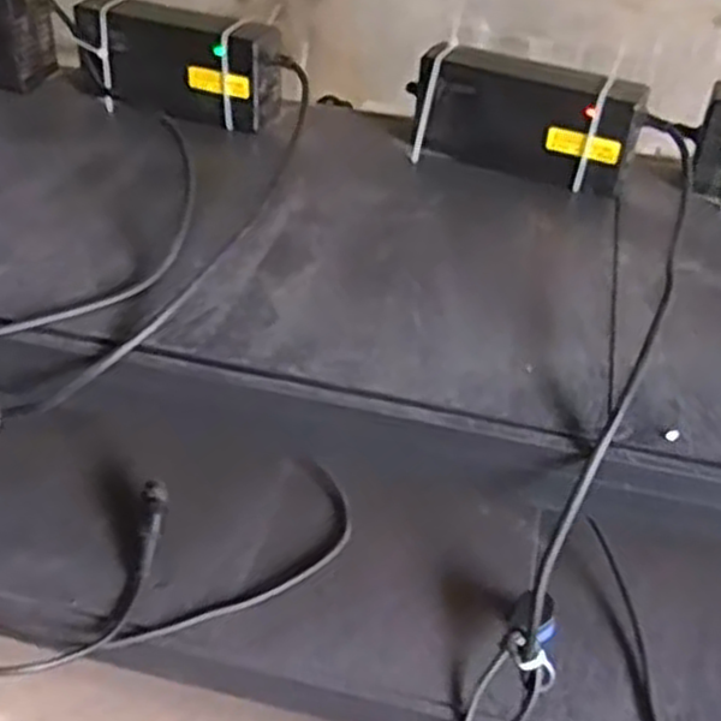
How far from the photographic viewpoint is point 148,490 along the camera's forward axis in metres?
0.788

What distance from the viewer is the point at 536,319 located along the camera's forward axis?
1.880ft

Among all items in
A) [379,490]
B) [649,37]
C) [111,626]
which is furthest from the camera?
[649,37]

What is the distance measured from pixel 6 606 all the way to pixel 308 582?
24.8 centimetres

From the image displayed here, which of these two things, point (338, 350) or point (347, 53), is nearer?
point (338, 350)

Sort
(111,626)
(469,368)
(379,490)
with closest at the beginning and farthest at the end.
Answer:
(469,368)
(111,626)
(379,490)

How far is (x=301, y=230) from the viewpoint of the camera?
647 millimetres

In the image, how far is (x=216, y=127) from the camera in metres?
0.755

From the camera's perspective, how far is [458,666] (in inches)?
27.67

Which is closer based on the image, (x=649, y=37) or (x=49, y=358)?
(x=49, y=358)

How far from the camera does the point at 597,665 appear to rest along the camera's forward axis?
712 millimetres

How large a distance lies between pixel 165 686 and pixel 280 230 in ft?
1.611

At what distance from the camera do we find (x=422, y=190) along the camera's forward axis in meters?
0.705

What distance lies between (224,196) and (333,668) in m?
0.370

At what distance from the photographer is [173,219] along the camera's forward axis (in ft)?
2.029

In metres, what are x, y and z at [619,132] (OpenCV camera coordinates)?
(0.197, -0.173, 0.683)

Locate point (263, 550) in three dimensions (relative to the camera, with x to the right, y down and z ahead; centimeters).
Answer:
(-8.4, 16.6, 78.0)

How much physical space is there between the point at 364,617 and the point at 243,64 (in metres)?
0.460

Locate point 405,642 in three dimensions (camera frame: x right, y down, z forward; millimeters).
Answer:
(36, 225, 716)

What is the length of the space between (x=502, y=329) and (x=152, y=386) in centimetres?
21.7

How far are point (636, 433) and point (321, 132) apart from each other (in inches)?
16.38

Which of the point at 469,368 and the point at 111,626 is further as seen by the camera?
the point at 111,626

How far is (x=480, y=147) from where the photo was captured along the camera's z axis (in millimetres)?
731
